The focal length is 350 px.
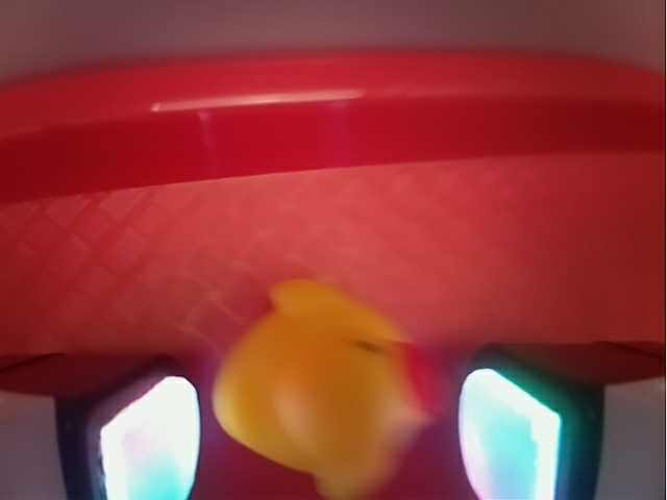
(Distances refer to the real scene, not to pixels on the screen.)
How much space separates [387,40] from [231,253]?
0.254 ft

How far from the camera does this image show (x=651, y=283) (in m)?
0.10

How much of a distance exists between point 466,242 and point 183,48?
9.2 centimetres

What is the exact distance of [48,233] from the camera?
7.8 cm

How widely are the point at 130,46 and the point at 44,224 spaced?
0.169ft

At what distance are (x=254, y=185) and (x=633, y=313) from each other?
4.67 inches

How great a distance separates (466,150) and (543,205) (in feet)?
0.09

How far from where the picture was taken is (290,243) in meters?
0.09

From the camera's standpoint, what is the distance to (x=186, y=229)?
0.08 meters

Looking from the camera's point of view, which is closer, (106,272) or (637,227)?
(106,272)

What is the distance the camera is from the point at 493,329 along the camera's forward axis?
0.09 meters

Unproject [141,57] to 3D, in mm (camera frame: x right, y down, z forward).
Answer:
(-46, -52, 87)

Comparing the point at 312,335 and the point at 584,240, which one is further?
the point at 584,240

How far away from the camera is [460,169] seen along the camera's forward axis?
0.10m

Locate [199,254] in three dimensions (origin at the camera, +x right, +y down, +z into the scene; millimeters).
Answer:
(-28, 0, 82)

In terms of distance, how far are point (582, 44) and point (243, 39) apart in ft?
0.39

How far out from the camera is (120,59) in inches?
3.36

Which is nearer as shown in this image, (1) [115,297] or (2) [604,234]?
(1) [115,297]

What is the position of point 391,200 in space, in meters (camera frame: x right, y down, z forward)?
(0.020, -0.014, 0.091)

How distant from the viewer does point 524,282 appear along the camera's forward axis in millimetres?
93

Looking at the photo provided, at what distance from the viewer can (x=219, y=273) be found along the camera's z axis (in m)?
0.08
